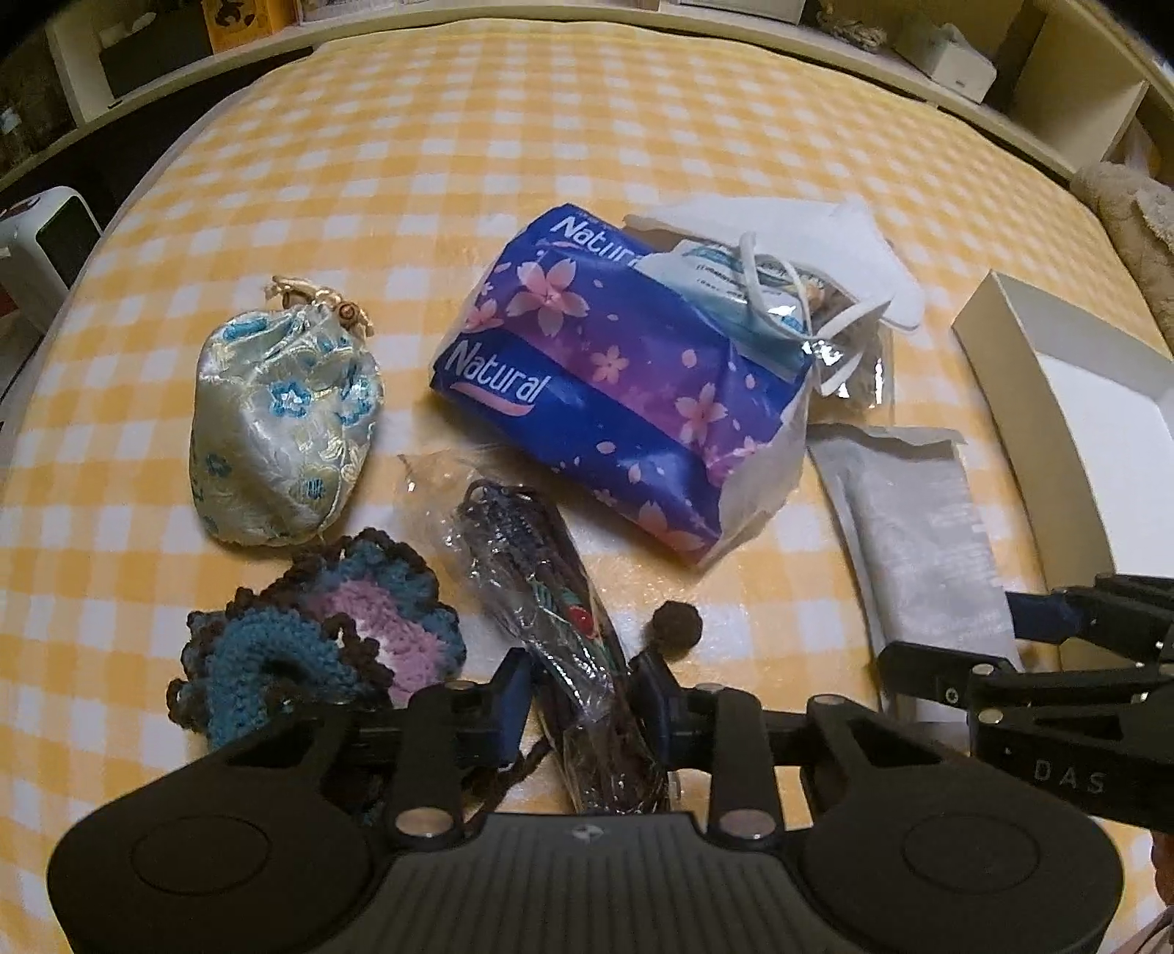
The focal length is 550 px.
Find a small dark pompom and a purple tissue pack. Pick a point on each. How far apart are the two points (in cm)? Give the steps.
Small dark pompom: pixel (676, 624), depth ≈ 16.9 cm
Purple tissue pack: pixel (616, 366), depth ≈ 16.6 cm
Difference in the image plane ≈ 8.3 cm
Depth difference = 16.9 - 16.6 = 0.3 cm
Total distance = sqrt(difference in the image plane^2 + depth difference^2) = sqrt(8.3^2 + 0.3^2) = 8.3 cm
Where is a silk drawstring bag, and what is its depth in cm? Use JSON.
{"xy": [279, 410], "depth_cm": 14.4}
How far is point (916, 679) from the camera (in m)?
0.150
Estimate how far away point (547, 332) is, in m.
0.166
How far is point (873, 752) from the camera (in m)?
0.076
